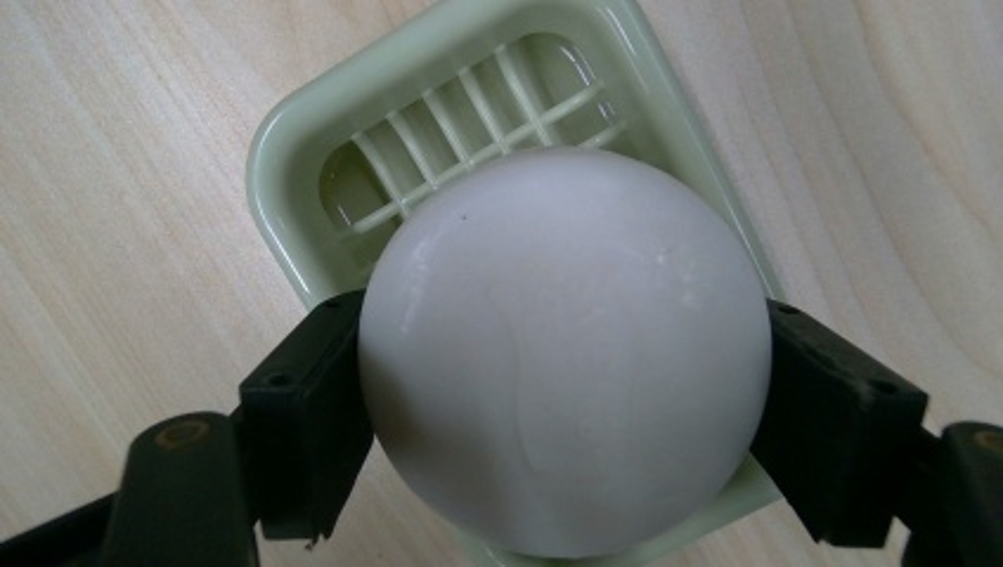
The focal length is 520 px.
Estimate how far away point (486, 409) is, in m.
0.072
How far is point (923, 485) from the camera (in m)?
0.064
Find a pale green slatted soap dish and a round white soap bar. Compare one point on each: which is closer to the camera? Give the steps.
Pale green slatted soap dish: pixel (502, 76), depth ~ 10.9 cm
Round white soap bar: pixel (566, 331), depth ~ 7.0 cm
Depths: 7.0 < 10.9
Closer to the camera: round white soap bar
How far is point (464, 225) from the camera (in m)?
0.071
